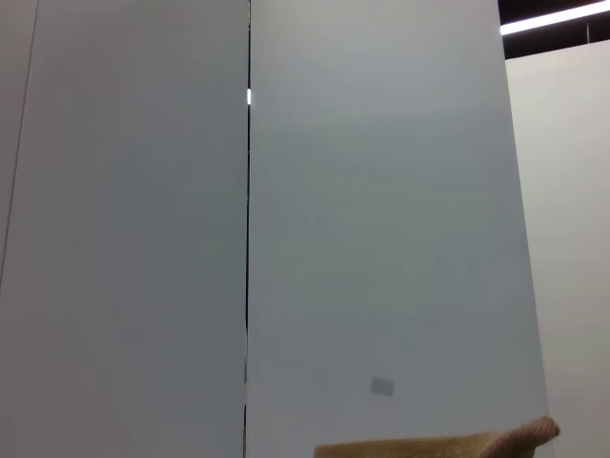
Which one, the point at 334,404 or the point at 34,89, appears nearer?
the point at 34,89

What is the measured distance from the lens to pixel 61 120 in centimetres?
59.0

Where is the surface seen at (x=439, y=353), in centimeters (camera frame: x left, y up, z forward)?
(-18.2, -15.8, 75.3)

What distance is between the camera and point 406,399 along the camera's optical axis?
2.479 ft

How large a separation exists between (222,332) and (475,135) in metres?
0.44

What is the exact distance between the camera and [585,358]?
1.68 m

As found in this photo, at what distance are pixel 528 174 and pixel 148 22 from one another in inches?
56.63

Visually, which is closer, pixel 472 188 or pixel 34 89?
pixel 34 89

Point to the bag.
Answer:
(448,447)

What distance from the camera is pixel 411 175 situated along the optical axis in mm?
817

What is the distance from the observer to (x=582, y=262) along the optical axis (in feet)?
5.68

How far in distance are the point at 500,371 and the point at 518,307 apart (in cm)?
8.2

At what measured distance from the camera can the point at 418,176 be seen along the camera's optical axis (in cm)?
81.2

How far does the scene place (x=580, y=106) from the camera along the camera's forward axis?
180.3 cm

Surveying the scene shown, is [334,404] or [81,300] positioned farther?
[334,404]

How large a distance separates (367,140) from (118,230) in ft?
1.28

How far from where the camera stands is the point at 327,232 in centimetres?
84.5

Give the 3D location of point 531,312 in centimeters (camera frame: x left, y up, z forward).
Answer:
(-28.8, -10.0, 72.5)
